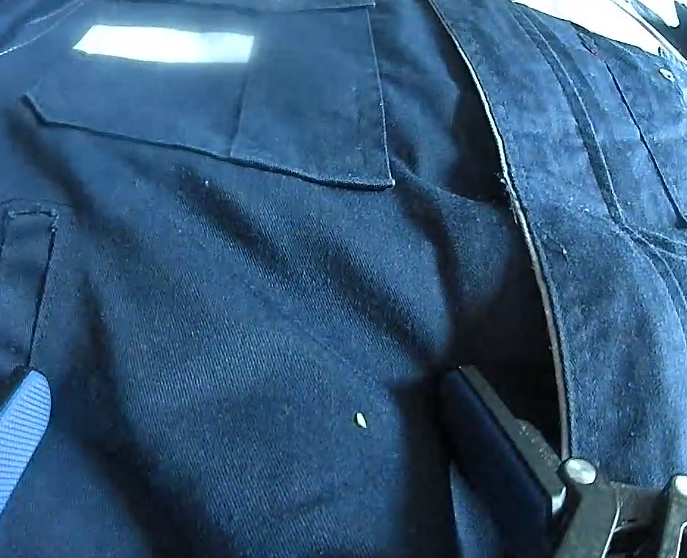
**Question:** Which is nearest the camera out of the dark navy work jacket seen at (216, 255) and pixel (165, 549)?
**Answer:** pixel (165, 549)

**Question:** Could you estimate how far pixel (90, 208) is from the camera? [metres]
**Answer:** 0.119

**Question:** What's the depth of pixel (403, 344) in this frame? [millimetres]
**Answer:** 117

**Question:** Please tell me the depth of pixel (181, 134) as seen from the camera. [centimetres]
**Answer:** 13.6

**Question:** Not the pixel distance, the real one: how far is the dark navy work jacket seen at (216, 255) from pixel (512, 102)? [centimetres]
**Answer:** 12.9

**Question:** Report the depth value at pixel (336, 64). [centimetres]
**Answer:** 16.8

